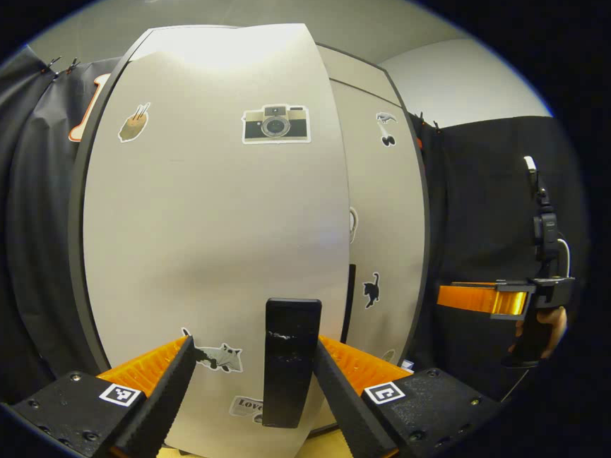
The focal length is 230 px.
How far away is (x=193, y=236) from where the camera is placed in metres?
0.137

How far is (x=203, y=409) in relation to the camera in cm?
12.9

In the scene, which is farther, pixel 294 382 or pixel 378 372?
pixel 294 382

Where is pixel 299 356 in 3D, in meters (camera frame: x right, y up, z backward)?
(0.001, -0.100, -0.136)

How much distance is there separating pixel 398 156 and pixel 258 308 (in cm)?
33.9

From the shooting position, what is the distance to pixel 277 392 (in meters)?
0.133

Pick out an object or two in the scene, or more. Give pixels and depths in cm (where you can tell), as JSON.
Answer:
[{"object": "black handle", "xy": [289, 360], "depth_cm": 13.5}, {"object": "shoe cabinet", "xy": [358, 76]}]

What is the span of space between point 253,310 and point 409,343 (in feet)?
1.210

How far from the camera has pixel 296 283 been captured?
14.3 cm

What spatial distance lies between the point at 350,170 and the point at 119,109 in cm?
28.2

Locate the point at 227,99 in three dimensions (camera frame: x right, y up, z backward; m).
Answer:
(-0.054, 0.119, -0.146)

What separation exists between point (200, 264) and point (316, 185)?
9.8 centimetres

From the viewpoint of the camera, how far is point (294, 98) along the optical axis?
0.152m

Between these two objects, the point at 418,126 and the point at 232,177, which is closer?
the point at 232,177

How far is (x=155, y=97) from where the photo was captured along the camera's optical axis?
13.9cm

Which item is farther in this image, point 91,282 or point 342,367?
point 91,282

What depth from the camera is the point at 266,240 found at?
14.2 cm

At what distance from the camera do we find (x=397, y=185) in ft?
1.083
